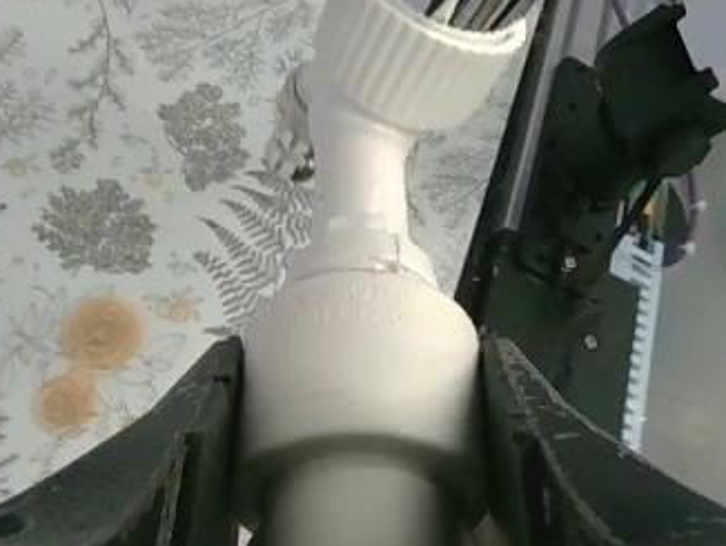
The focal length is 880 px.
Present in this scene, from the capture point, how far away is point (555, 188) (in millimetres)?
603

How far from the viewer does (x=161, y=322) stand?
0.47 meters

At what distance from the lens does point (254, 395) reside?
12.4 centimetres

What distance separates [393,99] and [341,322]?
0.06 m

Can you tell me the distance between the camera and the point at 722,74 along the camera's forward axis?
0.48 meters

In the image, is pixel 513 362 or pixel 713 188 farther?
pixel 713 188

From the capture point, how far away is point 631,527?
0.240 ft

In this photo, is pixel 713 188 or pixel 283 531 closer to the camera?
pixel 283 531

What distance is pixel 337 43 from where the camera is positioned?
0.530ft

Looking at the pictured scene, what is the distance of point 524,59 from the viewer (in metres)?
0.66

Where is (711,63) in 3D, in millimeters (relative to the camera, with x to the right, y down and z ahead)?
(195, -117, 481)

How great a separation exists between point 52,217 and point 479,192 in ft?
0.91

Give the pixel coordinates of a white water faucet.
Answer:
[361, 357]

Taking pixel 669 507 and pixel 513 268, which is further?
pixel 513 268

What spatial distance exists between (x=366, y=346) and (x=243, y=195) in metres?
0.41

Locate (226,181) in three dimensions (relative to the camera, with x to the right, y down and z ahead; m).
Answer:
(-0.081, -0.054, 0.515)

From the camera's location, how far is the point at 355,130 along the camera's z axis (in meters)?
0.16

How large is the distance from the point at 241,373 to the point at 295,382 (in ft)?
0.05
